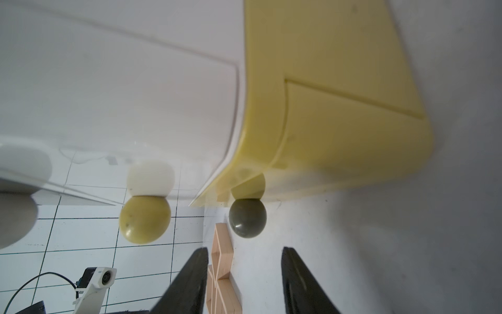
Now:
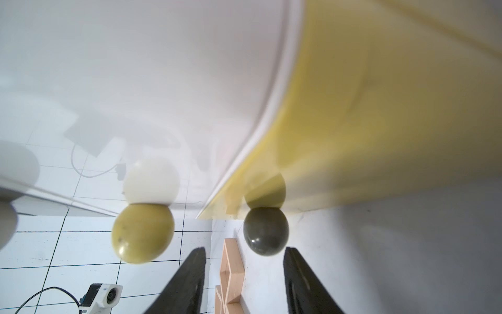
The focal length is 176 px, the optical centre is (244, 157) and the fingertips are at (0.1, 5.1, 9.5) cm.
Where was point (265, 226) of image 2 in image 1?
[247, 214]
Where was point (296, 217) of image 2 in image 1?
[275, 205]
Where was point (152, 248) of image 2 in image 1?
[153, 232]
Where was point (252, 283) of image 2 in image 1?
[239, 261]
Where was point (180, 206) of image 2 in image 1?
[174, 197]
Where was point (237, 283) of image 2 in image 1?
[227, 262]
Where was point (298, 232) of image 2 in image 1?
[277, 217]
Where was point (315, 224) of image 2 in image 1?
[289, 210]
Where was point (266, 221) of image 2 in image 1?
[247, 210]
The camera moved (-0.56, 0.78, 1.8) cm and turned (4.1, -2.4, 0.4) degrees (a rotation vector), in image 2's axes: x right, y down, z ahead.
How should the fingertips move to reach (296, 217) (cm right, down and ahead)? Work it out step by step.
Same point in image 1: (275, 205)
Lens distortion: small, but non-square pixels can throw off triangulation
Depth ≈ 14.2 cm
Right of the camera ≈ 4.2 cm
Down from the camera ≈ 4.6 cm
Offset = (right, down, depth) - fingertips = (4.2, 4.6, 14.2) - (0.1, 5.1, 9.5) = (4.1, -0.5, 4.7) cm
Would closing now pinch that exact spot? no
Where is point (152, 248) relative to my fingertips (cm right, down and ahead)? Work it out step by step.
Same point in image 1: (153, 232)
Lens distortion: small
Corrected for the turn = (153, 232) rotated by (-4.1, 2.4, -0.4) degrees = (160, 246)
Shift in x = 160 - 152 = 8 px, too small to triangulate
Depth ≈ 8.2 cm
Right of the camera ≈ -4.3 cm
Down from the camera ≈ 4.0 cm
Offset = (right, down, depth) - fingertips = (-4.3, 4.0, 8.2) - (0.1, 5.1, 9.5) = (-4.4, -1.1, -1.3) cm
Would closing now pinch that exact spot? maybe
